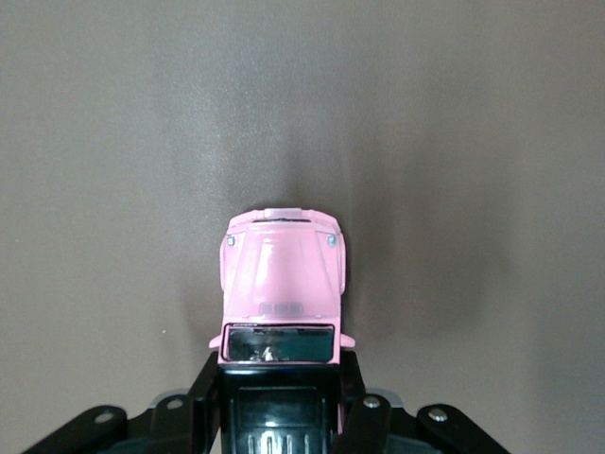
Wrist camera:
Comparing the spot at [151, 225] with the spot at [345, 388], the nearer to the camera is the spot at [345, 388].
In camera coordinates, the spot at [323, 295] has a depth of 5.7 inches.
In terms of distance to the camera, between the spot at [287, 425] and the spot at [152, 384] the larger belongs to the spot at [152, 384].
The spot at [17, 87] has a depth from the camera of 5.8 inches.
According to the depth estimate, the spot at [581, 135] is 6.0 inches from the camera.
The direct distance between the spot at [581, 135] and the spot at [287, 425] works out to 6.6 inches.
